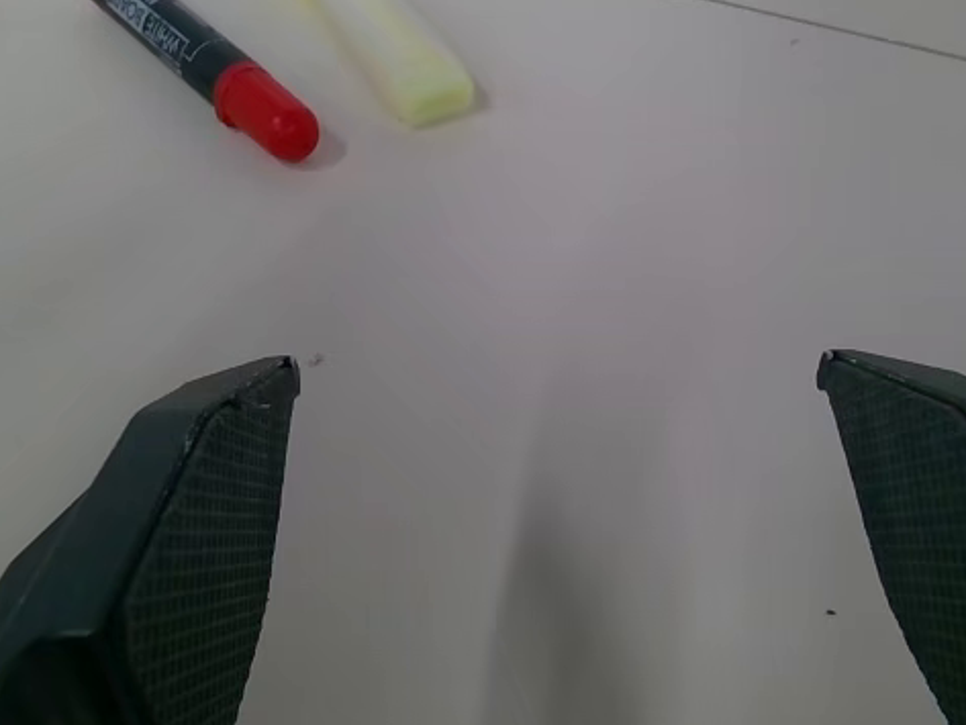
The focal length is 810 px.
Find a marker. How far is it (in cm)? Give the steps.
Pixel: (254, 105)
Edge pixels: (180, 75), (216, 33)
Span in pixels = sqrt((216 - 180)**2 + (75 - 33)**2) = 55 px
Physical span ~ 1.6 cm
Depth = focal length * physical span / span in pixels = 810 * 1.6 / 55 = 23.6 cm
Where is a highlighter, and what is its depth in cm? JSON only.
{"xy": [417, 74], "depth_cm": 23.5}
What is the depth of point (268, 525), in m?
0.089
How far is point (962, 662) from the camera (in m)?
0.073
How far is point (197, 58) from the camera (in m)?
0.226
